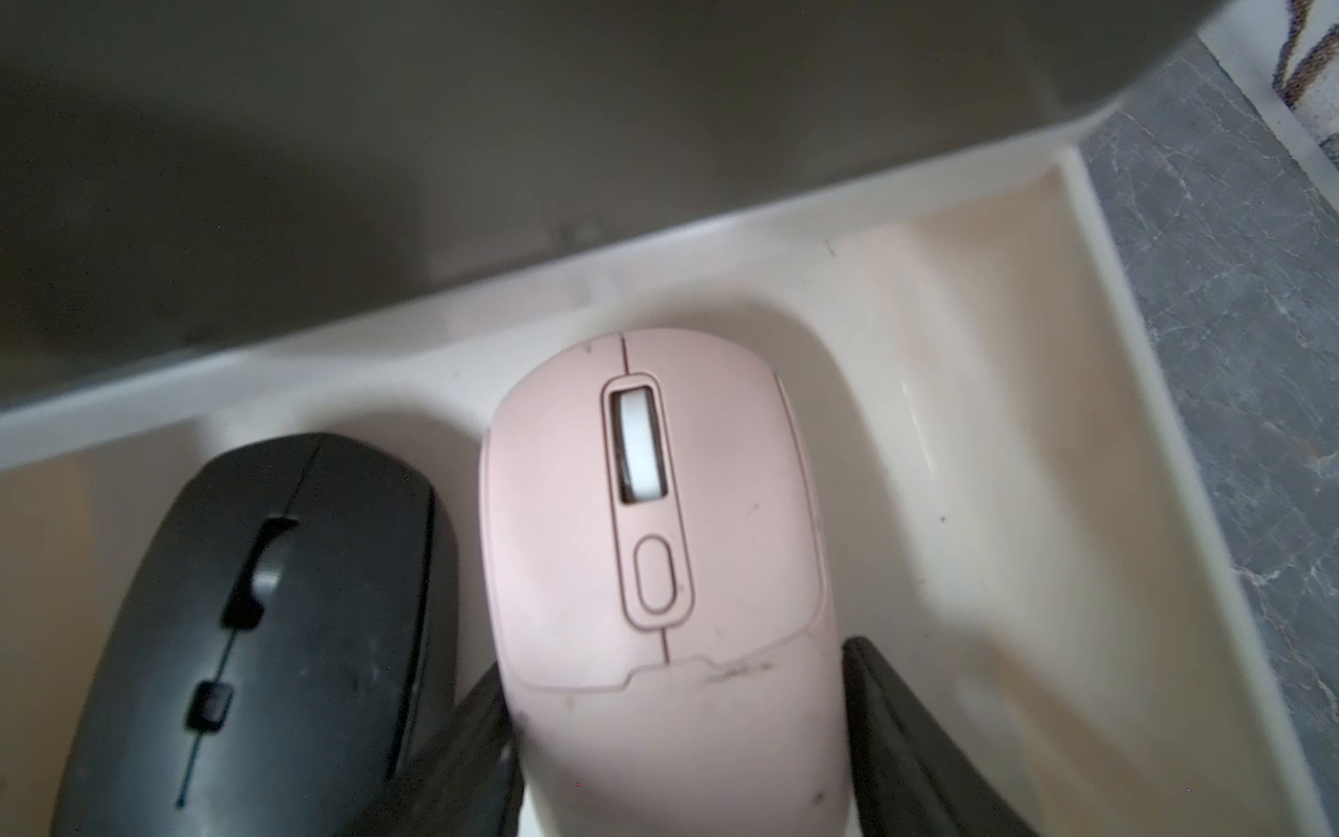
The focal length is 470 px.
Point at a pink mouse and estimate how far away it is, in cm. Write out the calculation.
Position in the image: (657, 568)
Opposite edges: (492, 621), (826, 568)
Span in pixels = sqrt((826 - 492)^2 + (621 - 568)^2) = 338 px
True span: about 5.4 cm
Distance = focal length * true span / span in pixels = 470 * 5.4 / 338 = 7.5 cm
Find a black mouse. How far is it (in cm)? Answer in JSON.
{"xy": [258, 690], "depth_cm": 7.5}
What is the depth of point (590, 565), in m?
0.07
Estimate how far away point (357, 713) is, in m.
0.08
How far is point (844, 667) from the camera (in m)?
0.09
